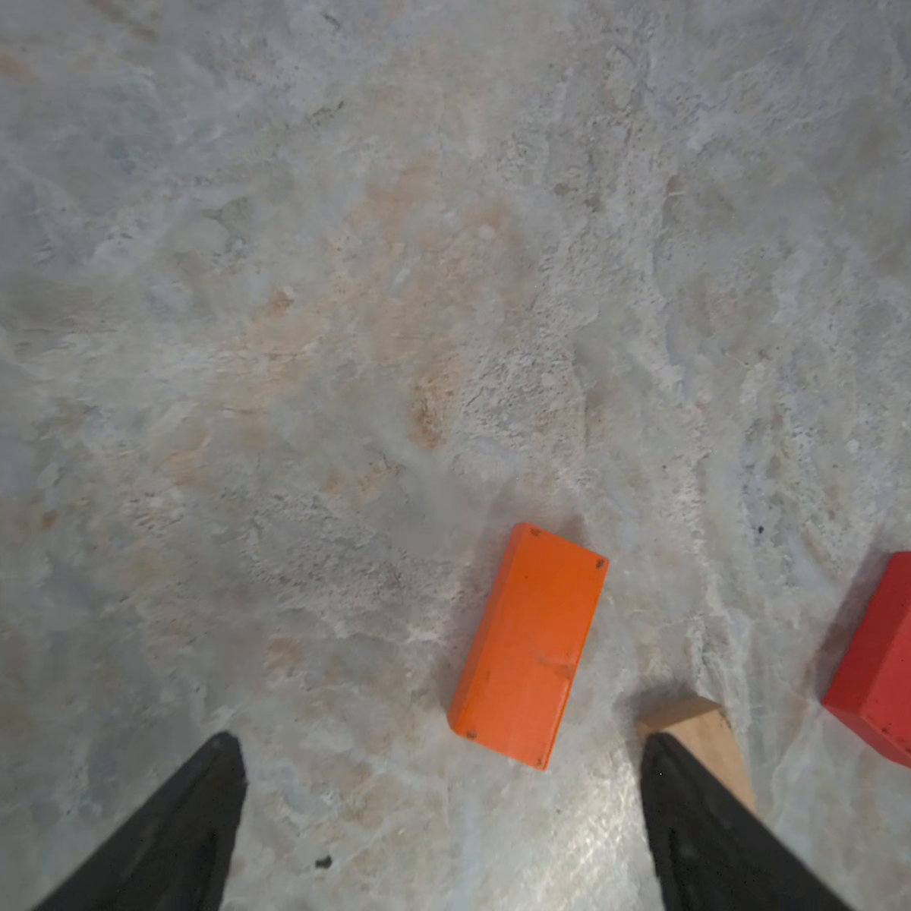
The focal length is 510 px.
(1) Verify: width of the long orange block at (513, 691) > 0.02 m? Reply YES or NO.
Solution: YES
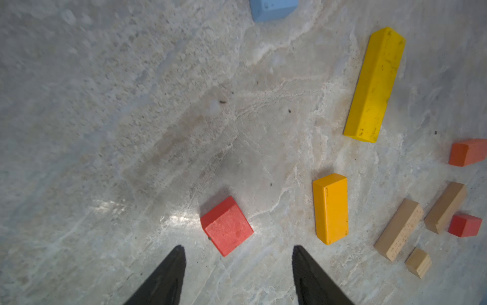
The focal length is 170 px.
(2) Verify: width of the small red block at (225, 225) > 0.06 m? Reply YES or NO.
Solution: NO
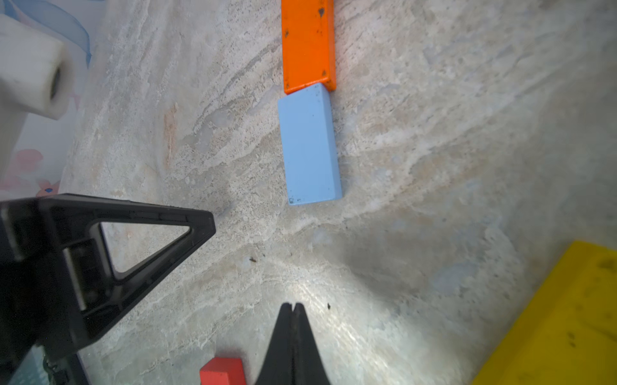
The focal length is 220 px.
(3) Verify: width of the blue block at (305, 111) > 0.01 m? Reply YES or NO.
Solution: YES
